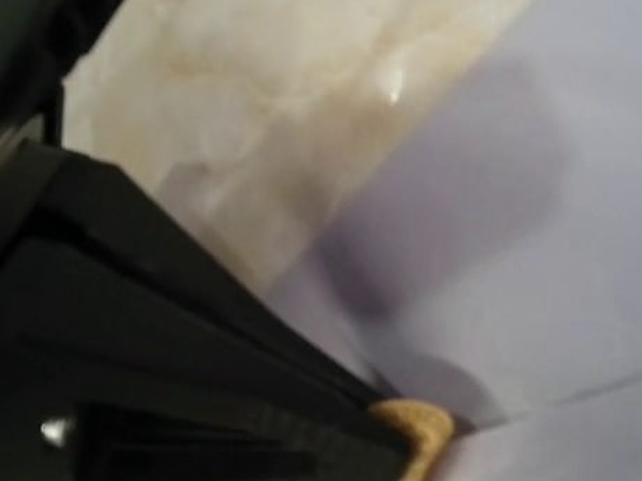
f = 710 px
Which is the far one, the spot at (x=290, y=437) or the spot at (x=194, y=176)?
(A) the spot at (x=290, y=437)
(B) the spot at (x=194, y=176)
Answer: B
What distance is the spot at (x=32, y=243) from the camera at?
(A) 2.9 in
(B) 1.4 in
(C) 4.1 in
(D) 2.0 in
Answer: C
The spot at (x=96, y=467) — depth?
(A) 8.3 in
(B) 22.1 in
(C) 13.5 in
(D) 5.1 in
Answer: D
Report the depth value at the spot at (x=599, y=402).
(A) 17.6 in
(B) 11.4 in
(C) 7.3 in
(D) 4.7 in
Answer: D
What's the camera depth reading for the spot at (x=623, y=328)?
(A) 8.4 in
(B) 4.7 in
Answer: B
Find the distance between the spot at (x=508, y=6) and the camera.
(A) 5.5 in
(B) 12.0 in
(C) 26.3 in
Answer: A
